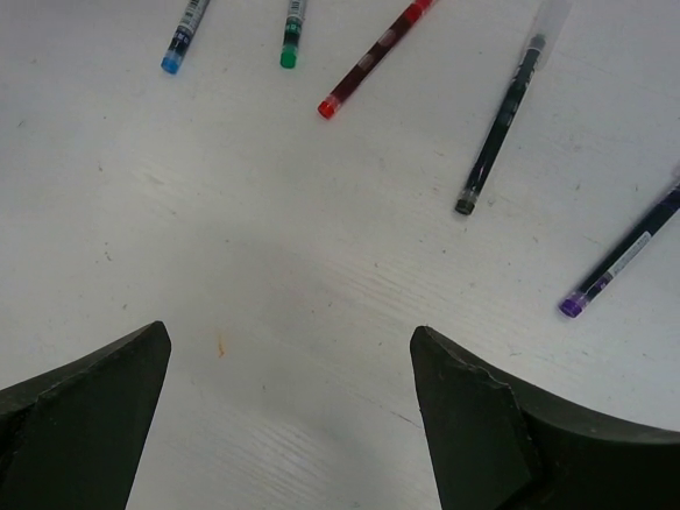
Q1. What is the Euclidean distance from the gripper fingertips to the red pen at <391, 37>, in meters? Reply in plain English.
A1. The red pen at <391, 37> sits 0.208 meters from the gripper's fingertips.

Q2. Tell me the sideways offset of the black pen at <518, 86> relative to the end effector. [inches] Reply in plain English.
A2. With respect to the gripper tips, the lateral displacement of the black pen at <518, 86> is 4.9 inches right.

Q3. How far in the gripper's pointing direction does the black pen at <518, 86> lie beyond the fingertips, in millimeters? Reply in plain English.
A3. Moving straight along its axis, the tool tip reaches the level of the black pen at <518, 86> after 167 millimeters.

